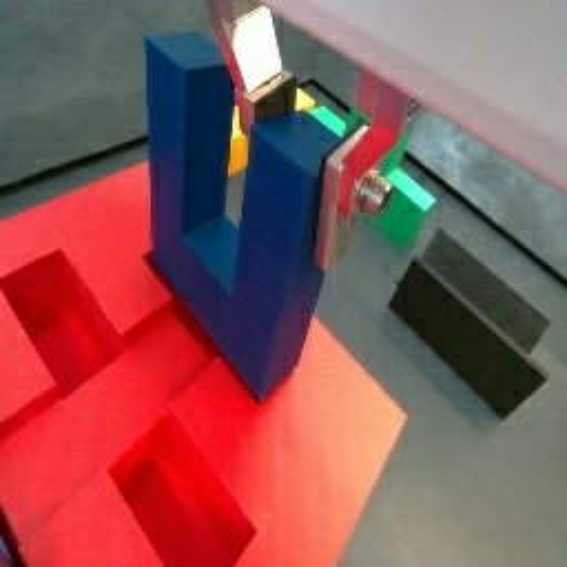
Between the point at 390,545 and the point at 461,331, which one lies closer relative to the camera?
the point at 390,545

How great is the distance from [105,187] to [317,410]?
0.183 m

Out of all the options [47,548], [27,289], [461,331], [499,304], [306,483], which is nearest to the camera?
[47,548]

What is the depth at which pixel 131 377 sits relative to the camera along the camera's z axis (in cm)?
18.4

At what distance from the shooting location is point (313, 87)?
0.561m

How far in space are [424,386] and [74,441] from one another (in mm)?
254

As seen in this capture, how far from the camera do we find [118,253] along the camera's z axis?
213 mm

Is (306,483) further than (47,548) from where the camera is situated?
Yes

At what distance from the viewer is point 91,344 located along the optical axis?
0.747 ft

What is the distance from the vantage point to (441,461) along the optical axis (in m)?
0.256

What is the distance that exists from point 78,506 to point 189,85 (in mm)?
139

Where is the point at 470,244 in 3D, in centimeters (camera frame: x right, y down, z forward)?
(24.0, -3.8, 42.6)

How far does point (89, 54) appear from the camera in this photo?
12.77 inches

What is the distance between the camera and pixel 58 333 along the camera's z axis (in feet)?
0.740

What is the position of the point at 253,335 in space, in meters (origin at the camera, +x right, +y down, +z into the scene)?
(-0.011, 0.018, 0.164)

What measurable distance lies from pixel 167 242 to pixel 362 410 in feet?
0.431

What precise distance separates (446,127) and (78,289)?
1.598 ft

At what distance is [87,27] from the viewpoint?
12.70 inches

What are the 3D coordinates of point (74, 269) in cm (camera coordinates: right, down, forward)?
(-11.8, -0.7, 20.0)

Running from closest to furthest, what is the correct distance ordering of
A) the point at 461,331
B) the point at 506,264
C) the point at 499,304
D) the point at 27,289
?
the point at 27,289, the point at 461,331, the point at 499,304, the point at 506,264

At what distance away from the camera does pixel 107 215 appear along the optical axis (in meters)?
0.227

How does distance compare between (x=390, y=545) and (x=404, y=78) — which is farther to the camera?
(x=390, y=545)

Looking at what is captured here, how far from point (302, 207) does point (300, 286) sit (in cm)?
3.3
